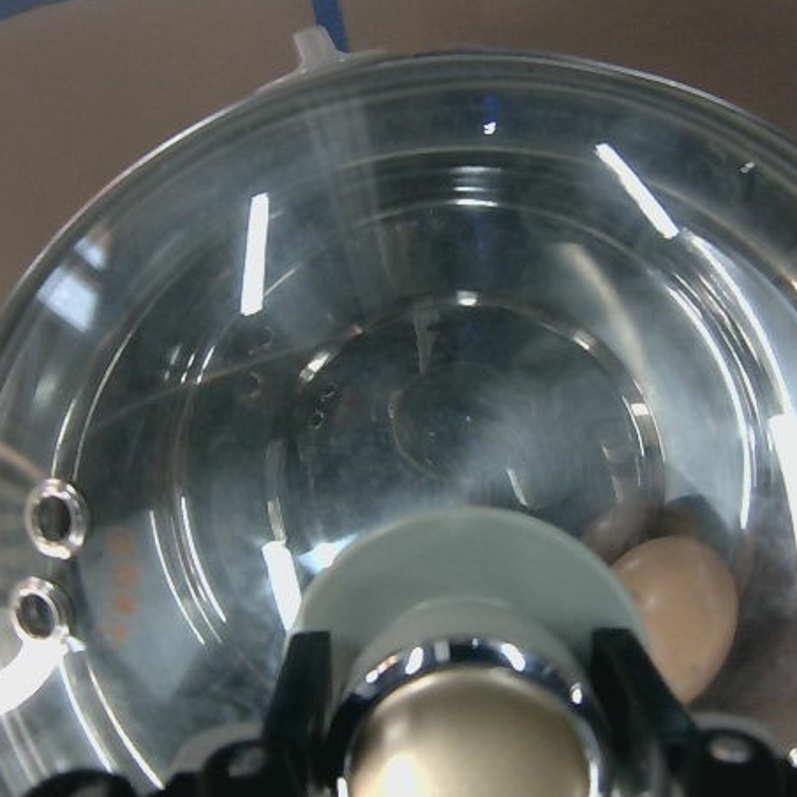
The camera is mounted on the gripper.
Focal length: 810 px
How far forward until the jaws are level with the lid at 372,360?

7.1 cm

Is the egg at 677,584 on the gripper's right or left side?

right

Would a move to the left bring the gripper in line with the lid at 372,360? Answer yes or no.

yes

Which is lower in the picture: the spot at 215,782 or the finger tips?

the spot at 215,782

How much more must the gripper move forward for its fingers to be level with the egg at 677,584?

6.3 cm

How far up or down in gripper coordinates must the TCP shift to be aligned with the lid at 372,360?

up 5.6 cm

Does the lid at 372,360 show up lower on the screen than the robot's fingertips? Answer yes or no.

no

